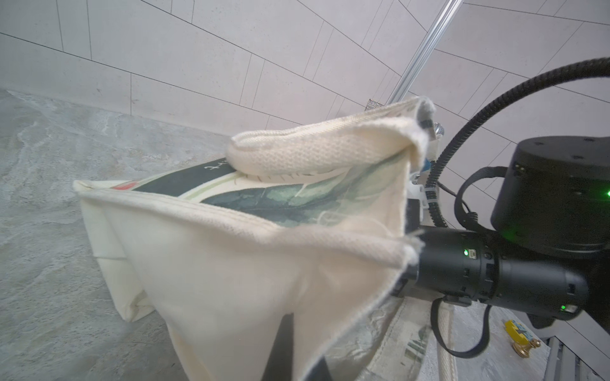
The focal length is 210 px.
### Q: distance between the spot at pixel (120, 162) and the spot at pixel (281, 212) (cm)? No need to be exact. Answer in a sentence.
The spot at pixel (120, 162) and the spot at pixel (281, 212) are 35 centimeters apart.

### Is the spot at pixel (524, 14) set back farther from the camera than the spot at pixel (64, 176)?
Yes.

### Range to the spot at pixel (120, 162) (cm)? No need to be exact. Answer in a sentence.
The spot at pixel (120, 162) lies at roughly 34 centimeters from the camera.

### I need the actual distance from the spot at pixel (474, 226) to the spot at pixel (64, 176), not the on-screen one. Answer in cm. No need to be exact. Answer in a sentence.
The Euclidean distance from the spot at pixel (474, 226) to the spot at pixel (64, 176) measures 47 centimeters.

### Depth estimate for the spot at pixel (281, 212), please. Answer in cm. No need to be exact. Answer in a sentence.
The depth of the spot at pixel (281, 212) is 13 centimeters.

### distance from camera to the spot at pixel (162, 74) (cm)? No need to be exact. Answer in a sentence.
The image puts the spot at pixel (162, 74) at a depth of 47 centimeters.

